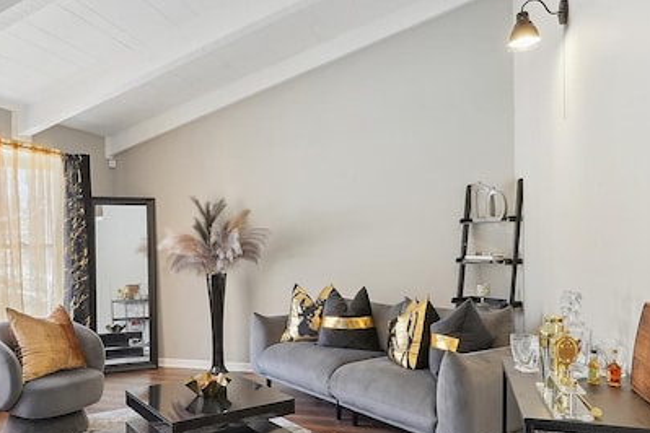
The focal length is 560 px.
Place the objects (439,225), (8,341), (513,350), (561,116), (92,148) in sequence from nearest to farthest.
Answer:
(513,350)
(561,116)
(8,341)
(439,225)
(92,148)

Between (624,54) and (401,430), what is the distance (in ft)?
9.47

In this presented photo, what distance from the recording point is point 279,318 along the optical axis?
16.6ft

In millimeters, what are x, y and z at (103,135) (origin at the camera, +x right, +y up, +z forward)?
(-2445, 887, 5951)

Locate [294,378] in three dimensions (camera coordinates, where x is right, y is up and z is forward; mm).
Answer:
(-253, -1289, 4353)

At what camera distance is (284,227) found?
5.50 meters

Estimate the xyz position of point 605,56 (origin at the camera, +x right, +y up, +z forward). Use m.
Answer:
(0.97, 0.56, 2.08)

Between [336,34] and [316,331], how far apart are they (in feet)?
8.43

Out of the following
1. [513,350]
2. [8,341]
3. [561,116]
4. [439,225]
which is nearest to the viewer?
[513,350]

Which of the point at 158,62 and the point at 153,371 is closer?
the point at 158,62

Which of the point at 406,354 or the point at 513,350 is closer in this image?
the point at 513,350

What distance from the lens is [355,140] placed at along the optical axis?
5245mm

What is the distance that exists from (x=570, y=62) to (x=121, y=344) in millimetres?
4881

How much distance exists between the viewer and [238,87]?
17.8 ft

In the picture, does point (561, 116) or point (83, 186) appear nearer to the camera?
point (561, 116)

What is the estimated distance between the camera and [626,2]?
185 cm

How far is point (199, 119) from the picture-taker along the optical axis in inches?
229

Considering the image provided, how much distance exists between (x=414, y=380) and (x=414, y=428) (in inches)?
11.6

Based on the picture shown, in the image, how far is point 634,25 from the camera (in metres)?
1.78

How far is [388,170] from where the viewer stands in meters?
5.10

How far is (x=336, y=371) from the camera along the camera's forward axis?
13.2 ft

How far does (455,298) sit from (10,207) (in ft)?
12.3

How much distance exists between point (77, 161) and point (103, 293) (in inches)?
54.8
